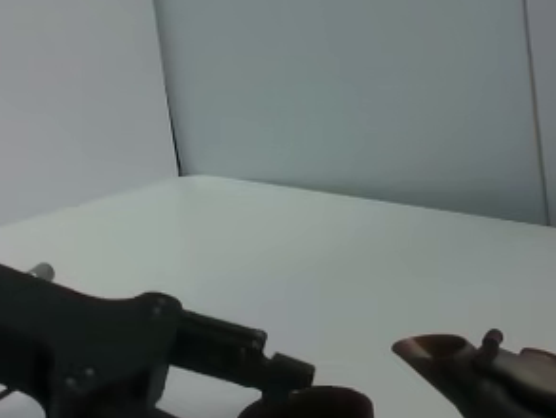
Q: Distance, the spot at pixel (x=492, y=67) to the spot at pixel (x=481, y=225) in centimeters? Just the number.
A: 10.4
Q: How far into the scene is the spot at pixel (x=154, y=170), counting from the camera in centimeters? Just the number.
A: 102.1
Q: Estimate how far from the lens the spot at pixel (x=481, y=225) is. Answer in centimeters. Just the number.
A: 75.9
